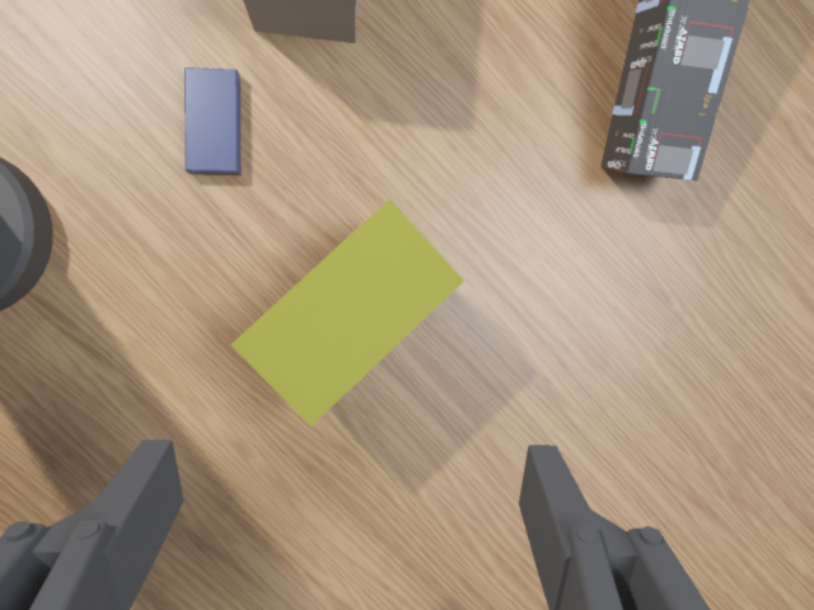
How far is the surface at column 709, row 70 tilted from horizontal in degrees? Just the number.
20
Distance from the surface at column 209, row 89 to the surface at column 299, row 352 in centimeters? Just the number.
16
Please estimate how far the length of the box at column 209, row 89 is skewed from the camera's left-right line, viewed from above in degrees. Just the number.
90
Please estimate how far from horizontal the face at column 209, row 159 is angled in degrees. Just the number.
0
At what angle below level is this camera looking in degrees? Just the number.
84
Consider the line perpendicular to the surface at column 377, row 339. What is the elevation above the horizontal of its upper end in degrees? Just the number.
90
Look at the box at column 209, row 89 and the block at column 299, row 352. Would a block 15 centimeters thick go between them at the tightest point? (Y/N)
N.
